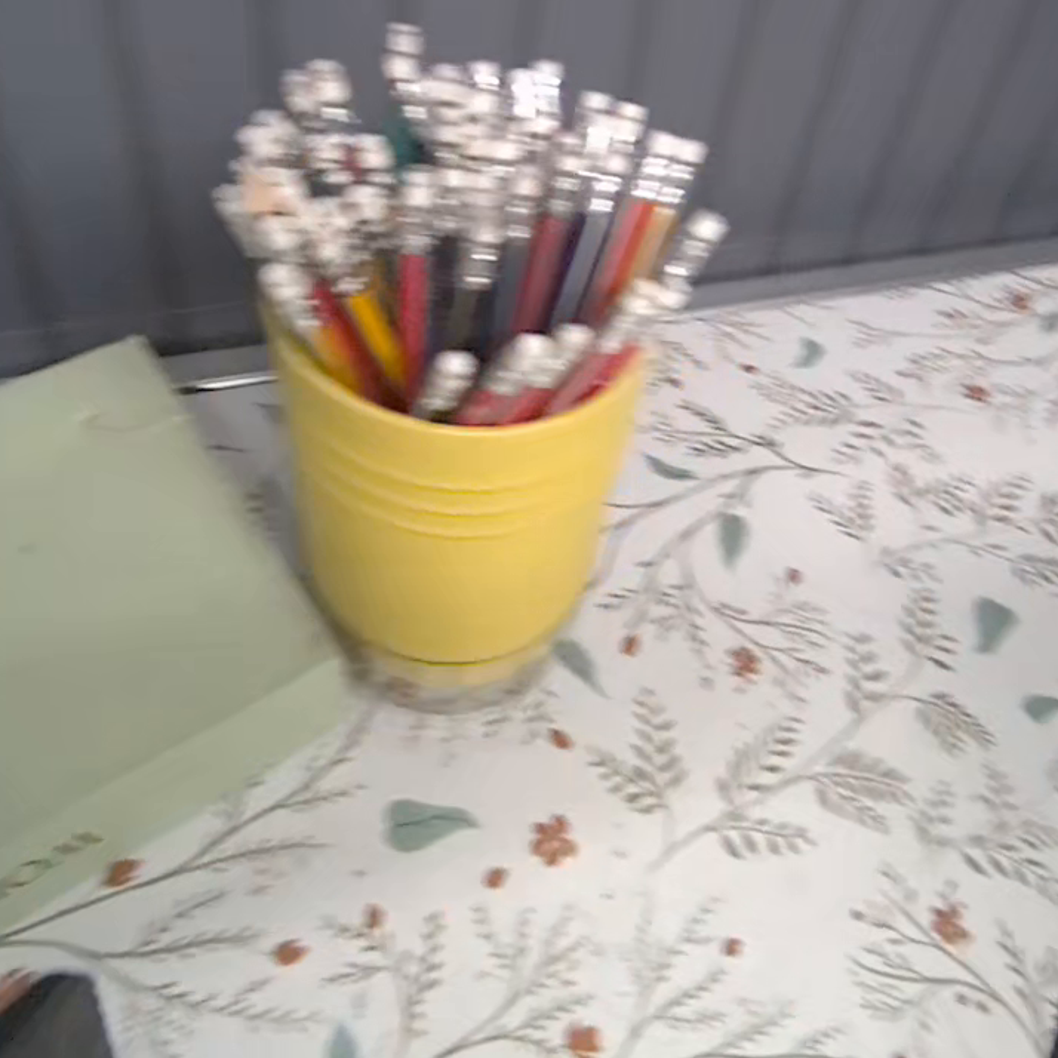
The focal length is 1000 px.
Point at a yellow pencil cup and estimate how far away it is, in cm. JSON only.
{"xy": [451, 523], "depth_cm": 28.7}
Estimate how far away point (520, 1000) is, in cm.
31.9
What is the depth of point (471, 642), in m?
0.334
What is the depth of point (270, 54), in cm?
42.1
